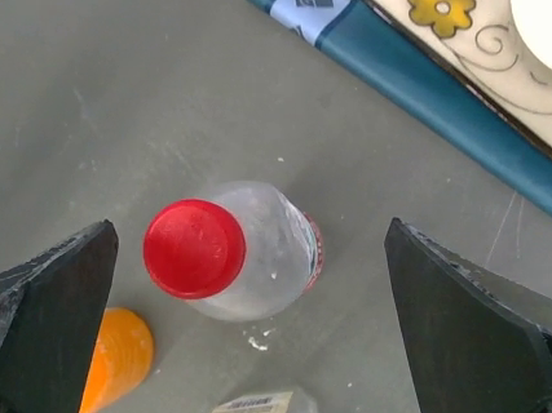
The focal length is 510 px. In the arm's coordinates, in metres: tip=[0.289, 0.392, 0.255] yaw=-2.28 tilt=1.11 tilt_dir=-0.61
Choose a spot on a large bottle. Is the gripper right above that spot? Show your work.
Large bottle: at (233, 251)
Where the gripper would land: (282, 248)
Gap right in the image ≈ -0.007 m
Gap up in the image ≈ -0.004 m
Image right, in the arm's axes = (cos(yaw), sin(yaw)) = (cos(-2.28), sin(-2.28)) = (-0.651, -0.759)
Image up, in the arm's axes = (-sin(yaw), cos(yaw)) = (0.759, -0.651)
Move = gap right · image right + gap up · image up = -0.007 · (-0.651, -0.759) + (-0.004) · (0.759, -0.651) = (0.002, 0.008) m
Target = tip + move = (0.289, 0.392) + (0.002, 0.008) = (0.291, 0.400) m
Length of the move = √(0.002² + 0.008²) = 0.008 m
Lined up (within 0.02 m)? 0.008 < 0.02, so yes
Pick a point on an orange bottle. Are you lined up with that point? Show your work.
Orange bottle: at (124, 347)
Where the gripper would land: (282, 248)
Gap right in the image ≈ -0.122 m
Gap up in the image ≈ -0.057 m
Image right, in the arm's axes = (cos(yaw), sin(yaw)) = (cos(-2.28), sin(-2.28)) = (-0.651, -0.759)
Image up, in the arm's axes = (-sin(yaw), cos(yaw)) = (0.759, -0.651)
Move = gap right · image right + gap up · image up = -0.122 · (-0.651, -0.759) + (-0.057) · (0.759, -0.651) = (0.036, 0.130) m
Target = tip + move = (0.289, 0.392) + (0.036, 0.130) = (0.325, 0.522) m
Length of the move = √(0.036² + 0.130²) = 0.135 m
Lined up (within 0.02 m)? 0.135 ≥ 0.02, so no
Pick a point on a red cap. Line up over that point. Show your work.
Red cap: at (193, 243)
Where the gripper would land: (282, 248)
Gap right in the image ≈ -0.019 m
Gap up in the image ≈ -0.003 m
Image right, in the arm's axes = (cos(yaw), sin(yaw)) = (cos(-2.28), sin(-2.28)) = (-0.651, -0.759)
Image up, in the arm's axes = (-sin(yaw), cos(yaw)) = (0.759, -0.651)
Move = gap right · image right + gap up · image up = -0.019 · (-0.651, -0.759) + (-0.003) · (0.759, -0.651) = (0.010, 0.016) m
Target = tip + move = (0.289, 0.392) + (0.010, 0.016) = (0.299, 0.408) m
Length of the move = √(0.010² + 0.016²) = 0.019 m
Lined up before moving (within 0.02 m)? 0.019 < 0.02, so yes
